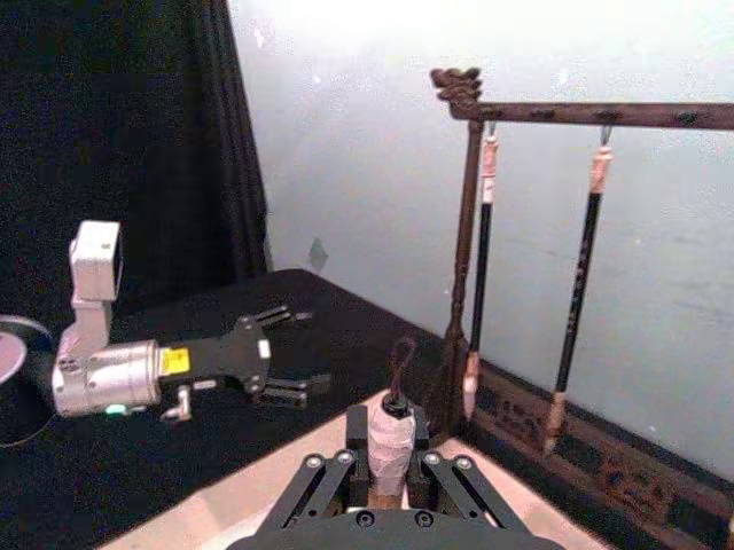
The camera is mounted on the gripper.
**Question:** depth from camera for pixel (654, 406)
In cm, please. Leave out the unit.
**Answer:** 47.0

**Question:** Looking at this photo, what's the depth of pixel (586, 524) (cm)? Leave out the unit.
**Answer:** 38.6

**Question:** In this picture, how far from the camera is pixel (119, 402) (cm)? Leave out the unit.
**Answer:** 38.0

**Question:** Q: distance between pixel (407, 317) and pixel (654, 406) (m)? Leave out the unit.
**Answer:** 0.370

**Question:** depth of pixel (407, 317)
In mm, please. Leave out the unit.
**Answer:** 750

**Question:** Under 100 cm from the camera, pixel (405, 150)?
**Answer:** yes

